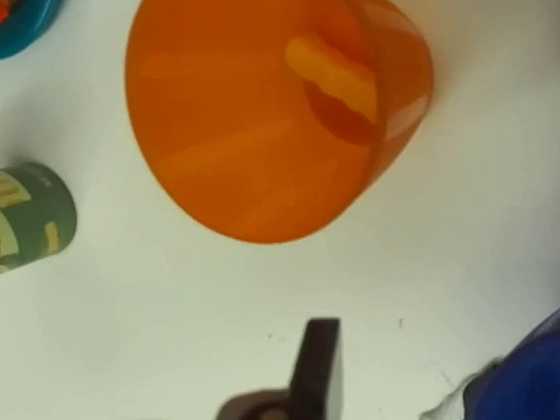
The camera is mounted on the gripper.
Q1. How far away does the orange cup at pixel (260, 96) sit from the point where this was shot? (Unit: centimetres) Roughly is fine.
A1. Close to 26 cm.

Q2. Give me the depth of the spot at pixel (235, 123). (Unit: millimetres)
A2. 247 mm, roughly.

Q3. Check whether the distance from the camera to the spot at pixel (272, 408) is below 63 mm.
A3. no

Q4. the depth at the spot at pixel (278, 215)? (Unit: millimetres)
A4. Estimated at 219 mm.

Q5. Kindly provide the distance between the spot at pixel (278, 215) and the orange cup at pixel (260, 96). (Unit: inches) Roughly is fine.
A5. They're about 2 in apart.

